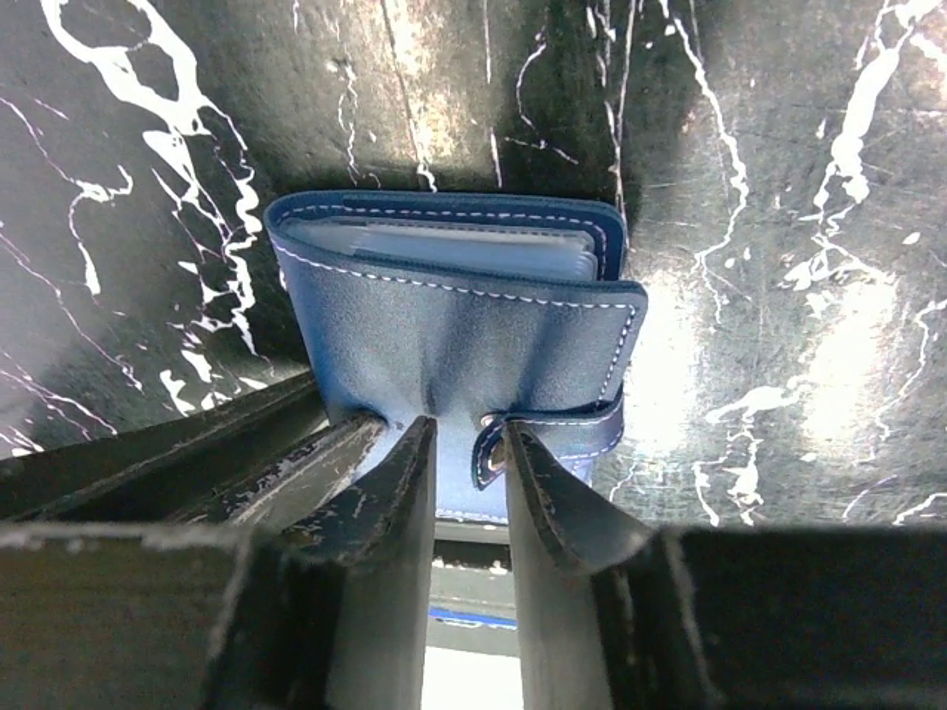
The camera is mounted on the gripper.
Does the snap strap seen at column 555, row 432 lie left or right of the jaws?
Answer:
right
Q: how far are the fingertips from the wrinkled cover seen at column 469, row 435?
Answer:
~0.1 centimetres
